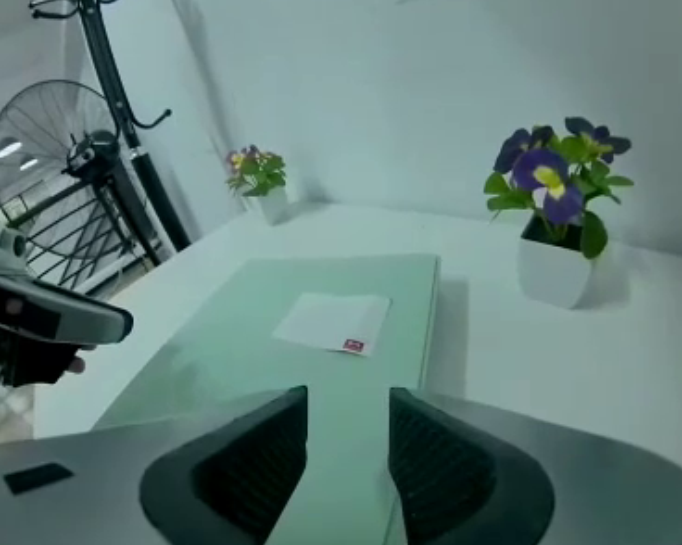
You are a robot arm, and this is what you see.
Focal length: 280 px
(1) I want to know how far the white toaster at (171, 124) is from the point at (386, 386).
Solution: No white toaster in view
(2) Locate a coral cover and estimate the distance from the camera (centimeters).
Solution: Not found
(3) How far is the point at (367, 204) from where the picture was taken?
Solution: 49.4 cm
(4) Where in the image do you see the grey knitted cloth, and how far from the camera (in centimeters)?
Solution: Grey knitted cloth not visible
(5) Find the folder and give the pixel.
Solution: (299, 343)
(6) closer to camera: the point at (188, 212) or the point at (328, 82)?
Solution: The point at (328, 82)
